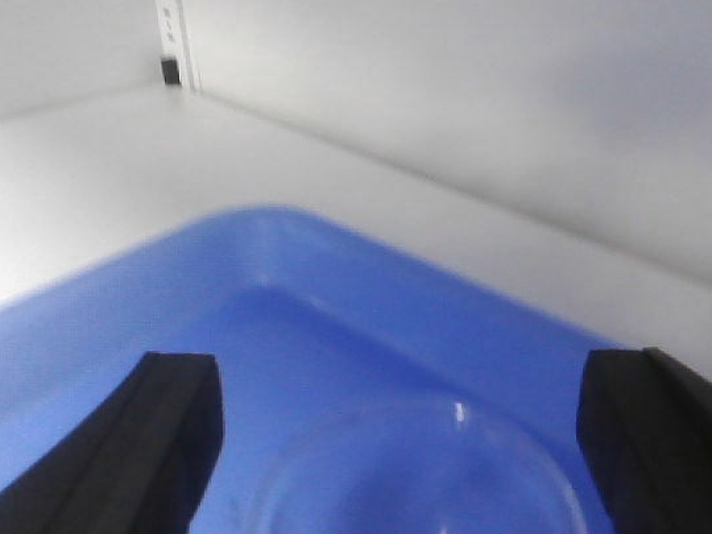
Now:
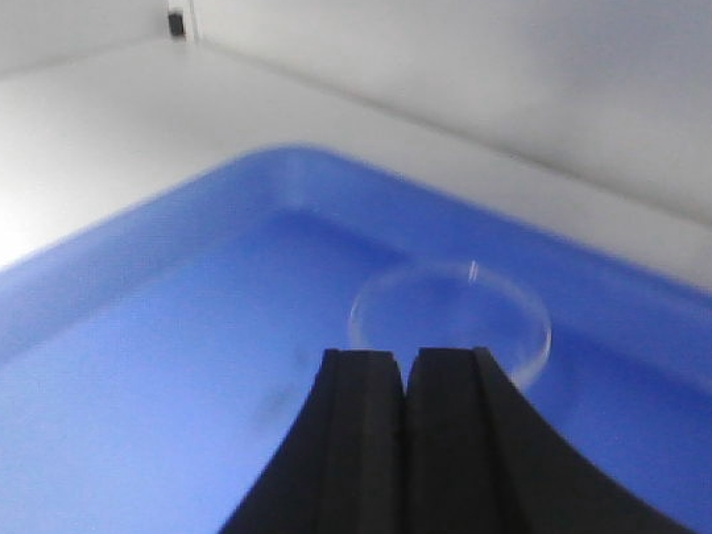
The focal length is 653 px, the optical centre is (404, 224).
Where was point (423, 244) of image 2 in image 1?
[422, 338]
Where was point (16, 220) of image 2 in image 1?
out of view
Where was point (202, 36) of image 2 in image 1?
[198, 85]
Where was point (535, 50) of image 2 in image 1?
[566, 98]
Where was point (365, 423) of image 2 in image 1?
on the gripper
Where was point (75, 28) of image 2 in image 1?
[56, 74]
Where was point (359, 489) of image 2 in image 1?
on the gripper
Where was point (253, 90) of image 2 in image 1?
[244, 142]
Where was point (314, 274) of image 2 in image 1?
[277, 377]
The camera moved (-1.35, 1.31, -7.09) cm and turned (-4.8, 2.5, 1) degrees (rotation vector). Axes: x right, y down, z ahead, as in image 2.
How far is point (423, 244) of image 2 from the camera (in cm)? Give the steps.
Match in image 1: (422, 338)
Lens distortion: small
Corrected for the turn = (422, 338) rotated by (4.8, -2.5, -1) degrees = (395, 282)
Shift in y = 282 - 244 = 38 px
Pixels from centre = 282 - 224 = 58 px
Depth = (focal length * move down - pixels from centre * move ahead) / shift = (653 * 1.31 - 58 * (-7.09)) / 38 = (855.43 - (-411.22)) / 38 = 1266.65 / 38 = 33.3 cm
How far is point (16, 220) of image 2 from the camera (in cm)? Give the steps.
Match in image 1: out of view, so can't triangulate
Depth by eye ≈ 35.9 cm
